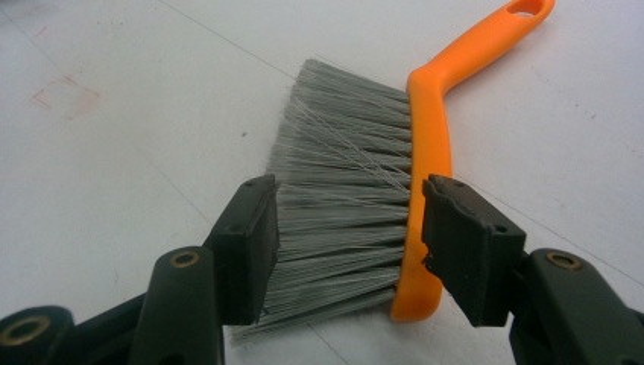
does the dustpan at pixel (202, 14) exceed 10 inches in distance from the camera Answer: no dustpan in view
